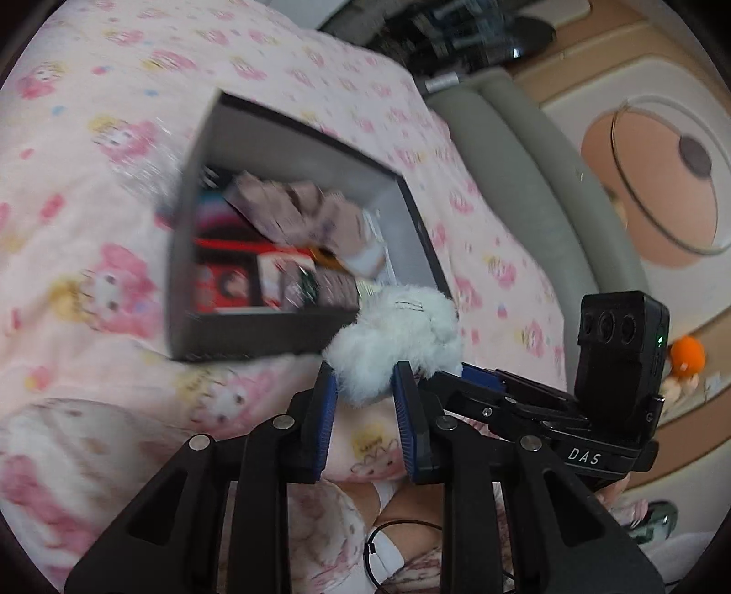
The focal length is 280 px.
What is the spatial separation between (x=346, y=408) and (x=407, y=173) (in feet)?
1.882

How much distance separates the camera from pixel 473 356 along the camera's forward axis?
1.541 feet

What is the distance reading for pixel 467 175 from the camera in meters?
0.805

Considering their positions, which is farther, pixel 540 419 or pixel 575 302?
pixel 575 302

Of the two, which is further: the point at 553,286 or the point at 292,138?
the point at 553,286

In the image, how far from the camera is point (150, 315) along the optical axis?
177mm

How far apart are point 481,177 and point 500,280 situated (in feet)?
1.921

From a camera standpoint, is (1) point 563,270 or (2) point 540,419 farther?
(1) point 563,270

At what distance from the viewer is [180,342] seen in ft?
0.499

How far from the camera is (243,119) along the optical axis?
23.4cm

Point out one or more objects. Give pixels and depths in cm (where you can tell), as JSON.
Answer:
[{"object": "pink cartoon-print blanket", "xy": [92, 151]}, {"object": "dark open box", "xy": [256, 336], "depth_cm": 17.5}, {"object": "grey sofa", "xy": [539, 182], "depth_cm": 86.0}]

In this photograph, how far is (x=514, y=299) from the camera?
573mm

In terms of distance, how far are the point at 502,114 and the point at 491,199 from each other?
519 mm

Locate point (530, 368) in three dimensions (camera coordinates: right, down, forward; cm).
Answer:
(35.0, 14.8, 50.4)

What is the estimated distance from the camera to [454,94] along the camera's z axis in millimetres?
1073

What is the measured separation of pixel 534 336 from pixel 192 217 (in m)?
0.644

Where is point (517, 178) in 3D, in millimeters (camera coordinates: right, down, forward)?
(588, -457, 886)

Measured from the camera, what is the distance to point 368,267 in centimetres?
32.6
